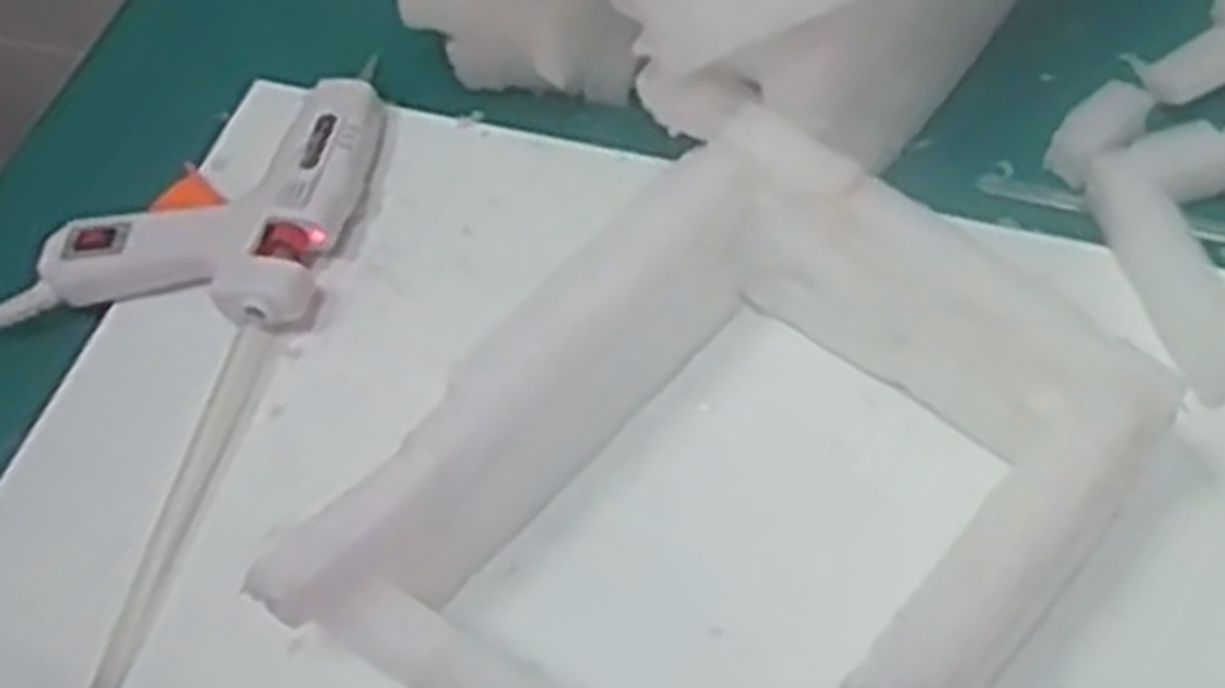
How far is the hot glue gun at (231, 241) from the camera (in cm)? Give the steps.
Endpoints: (52, 300), (387, 112)
Physical span ≈ 15.9 cm
Span in pixels = √((387 − 52)² + (300 − 112)²) = 384 px
Focal length ≈ 1430 px
Distance = focal length × physical span / span in pixels = 1430 × 15.9 / 384 = 59.2 cm
